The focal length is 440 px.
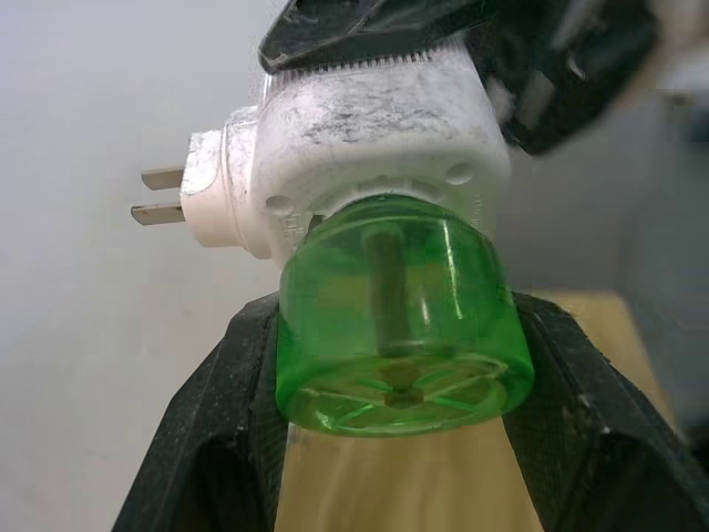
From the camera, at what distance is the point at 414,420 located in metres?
0.077

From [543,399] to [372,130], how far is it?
5.0cm

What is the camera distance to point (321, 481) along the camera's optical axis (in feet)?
1.028

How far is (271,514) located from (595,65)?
0.107m

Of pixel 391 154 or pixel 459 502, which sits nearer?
pixel 391 154

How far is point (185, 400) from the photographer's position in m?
0.064

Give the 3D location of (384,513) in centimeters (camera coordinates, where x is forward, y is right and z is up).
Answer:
(28.4, 2.0, -16.3)

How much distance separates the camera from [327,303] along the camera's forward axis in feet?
0.217

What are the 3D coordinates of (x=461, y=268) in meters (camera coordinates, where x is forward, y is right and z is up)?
(0.067, 0.016, -0.001)

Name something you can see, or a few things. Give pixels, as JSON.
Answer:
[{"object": "green translucent liquid bottle", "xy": [398, 321]}]

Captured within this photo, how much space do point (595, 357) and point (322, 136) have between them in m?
0.055

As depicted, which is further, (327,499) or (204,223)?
(327,499)

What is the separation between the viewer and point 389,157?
0.072m

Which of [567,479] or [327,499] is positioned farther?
[327,499]

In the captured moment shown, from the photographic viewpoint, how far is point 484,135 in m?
0.074

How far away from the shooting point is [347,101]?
7.4cm

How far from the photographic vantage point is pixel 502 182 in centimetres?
7.9
